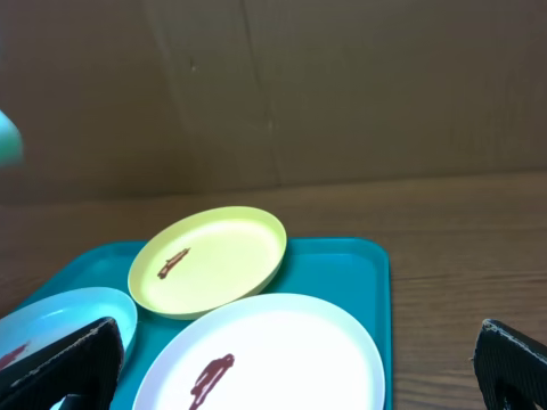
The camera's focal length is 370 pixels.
Need the farther of point (540,272) and point (139,140) from the camera.
Checking point (540,272) against point (139,140), the farther from the camera turns out to be point (139,140).
Find the distance between point (154,133) and point (255,67).
The 3D distance between point (154,133) and point (255,67) comes to 8.9 inches.
How far is point (223,272) away from point (361,195)?
Point (223,272) and point (361,195) sit about 9.9 inches from each other.
Relative to the camera, is point (223,272) nearer than point (154,133)? Reply YES or NO.
YES
